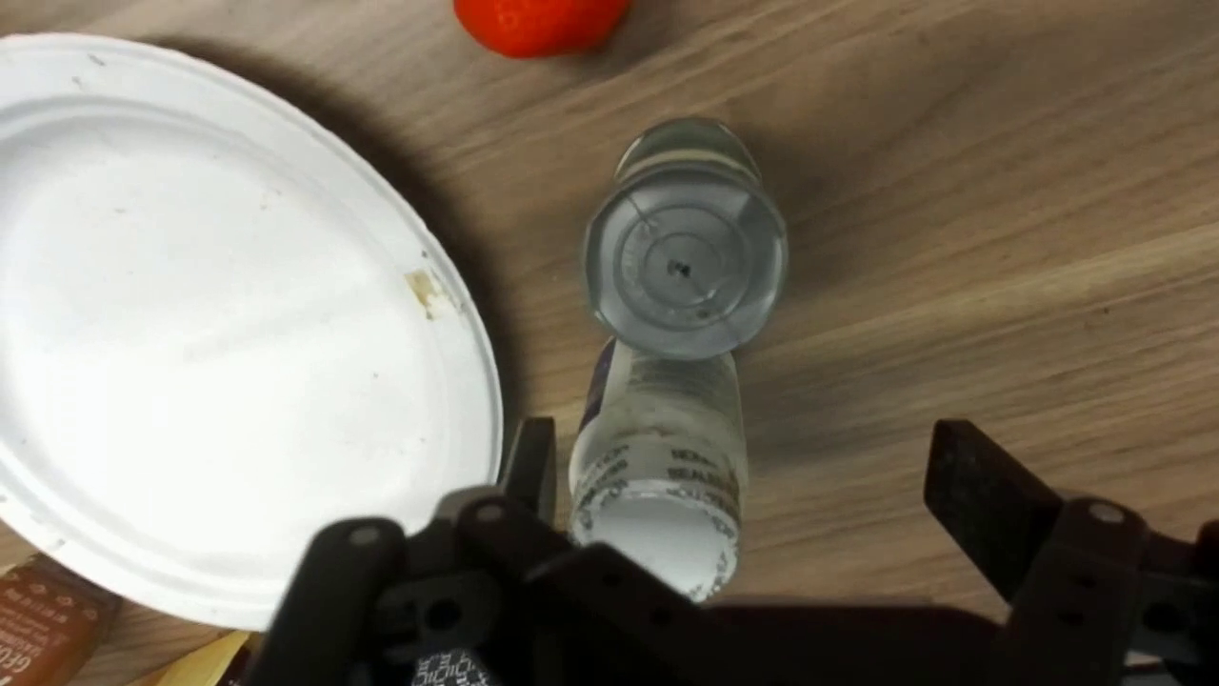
Q1. How much is the width of the grey lid at <688, 232>? I need it in centimeters. Digits only.
A1. 4.3

Q2. How far does the white plate lie from the point of view of this shot? I need it in centimeters. Digits only.
A2. 25.2

Q3. At what distance from the camera does the white bottle appear? I need it in centimeters. Digits only.
A3. 15.4

Q4. Depth to the grey lid at <688, 232>, please. I need it in centimeters. Digits only.
A4. 14.7

